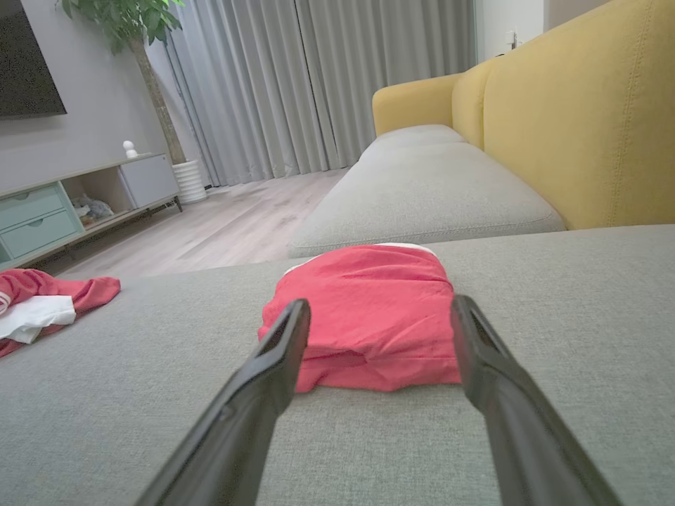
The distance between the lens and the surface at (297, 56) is three hundred sixty-three centimetres.
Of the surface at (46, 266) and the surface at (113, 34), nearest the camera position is the surface at (46, 266).
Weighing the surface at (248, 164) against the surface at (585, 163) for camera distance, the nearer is the surface at (585, 163).
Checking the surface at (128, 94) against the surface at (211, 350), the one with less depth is the surface at (211, 350).
